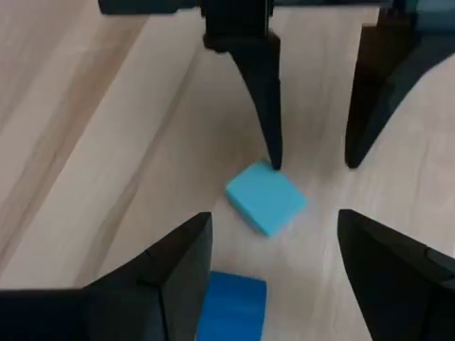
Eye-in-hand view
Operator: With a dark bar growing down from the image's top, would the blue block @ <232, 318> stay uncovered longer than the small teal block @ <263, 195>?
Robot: yes
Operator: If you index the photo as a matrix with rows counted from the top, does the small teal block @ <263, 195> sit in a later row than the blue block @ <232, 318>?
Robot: no
